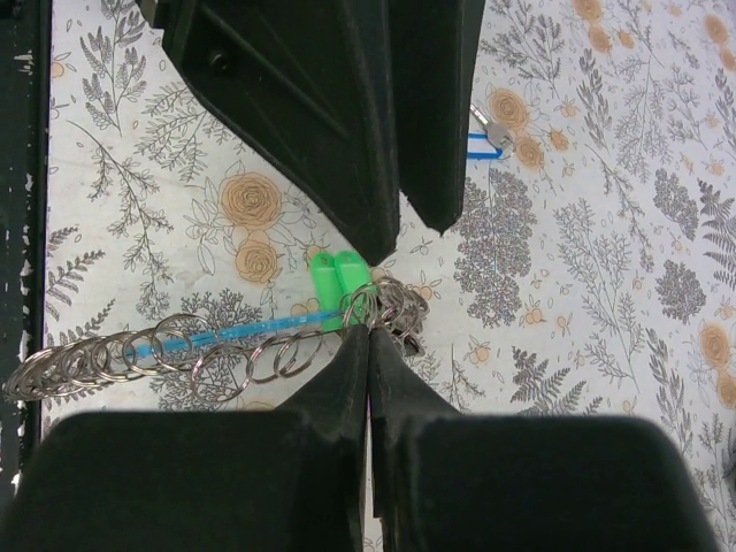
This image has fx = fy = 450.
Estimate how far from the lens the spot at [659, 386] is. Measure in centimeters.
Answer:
37.5 cm
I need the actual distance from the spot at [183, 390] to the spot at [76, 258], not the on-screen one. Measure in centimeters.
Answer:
9.5 cm
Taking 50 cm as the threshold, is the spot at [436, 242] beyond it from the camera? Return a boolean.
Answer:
False
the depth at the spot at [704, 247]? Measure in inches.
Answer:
17.0 in
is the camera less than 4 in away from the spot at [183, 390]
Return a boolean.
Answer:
False
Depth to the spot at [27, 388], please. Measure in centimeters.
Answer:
22.3 cm
